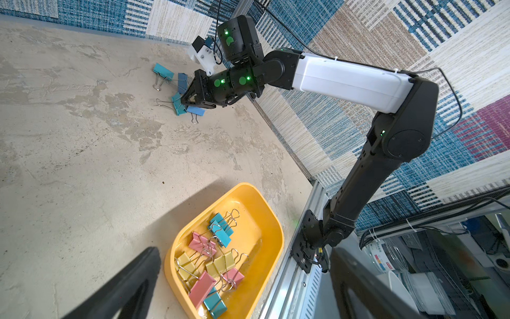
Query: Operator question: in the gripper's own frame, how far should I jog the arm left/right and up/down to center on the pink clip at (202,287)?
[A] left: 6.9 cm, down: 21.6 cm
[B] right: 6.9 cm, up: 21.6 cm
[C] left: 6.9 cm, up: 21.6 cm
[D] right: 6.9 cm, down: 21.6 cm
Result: A
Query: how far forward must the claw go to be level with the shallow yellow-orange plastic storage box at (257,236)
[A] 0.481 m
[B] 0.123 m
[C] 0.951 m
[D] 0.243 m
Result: D
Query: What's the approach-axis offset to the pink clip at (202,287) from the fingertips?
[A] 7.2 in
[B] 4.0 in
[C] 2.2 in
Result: B
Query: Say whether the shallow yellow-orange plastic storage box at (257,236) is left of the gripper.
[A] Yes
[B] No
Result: B
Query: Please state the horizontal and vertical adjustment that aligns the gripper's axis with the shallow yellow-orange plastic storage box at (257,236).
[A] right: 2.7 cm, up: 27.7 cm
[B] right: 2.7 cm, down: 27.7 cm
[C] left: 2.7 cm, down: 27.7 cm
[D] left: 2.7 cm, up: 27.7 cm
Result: B
